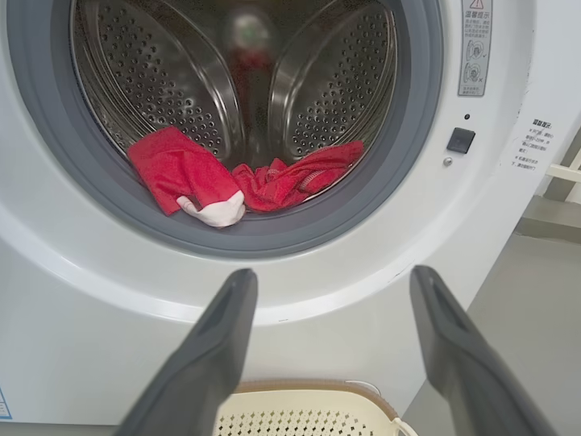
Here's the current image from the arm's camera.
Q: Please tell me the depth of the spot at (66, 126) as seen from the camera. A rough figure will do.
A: roughly 33 cm
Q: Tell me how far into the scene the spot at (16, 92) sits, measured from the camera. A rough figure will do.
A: roughly 32 cm
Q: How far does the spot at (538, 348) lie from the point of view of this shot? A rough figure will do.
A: roughly 83 cm
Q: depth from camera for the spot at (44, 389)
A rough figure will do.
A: roughly 48 cm
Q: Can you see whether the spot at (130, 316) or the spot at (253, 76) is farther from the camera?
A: the spot at (253, 76)
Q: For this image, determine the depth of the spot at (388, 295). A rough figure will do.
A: roughly 43 cm
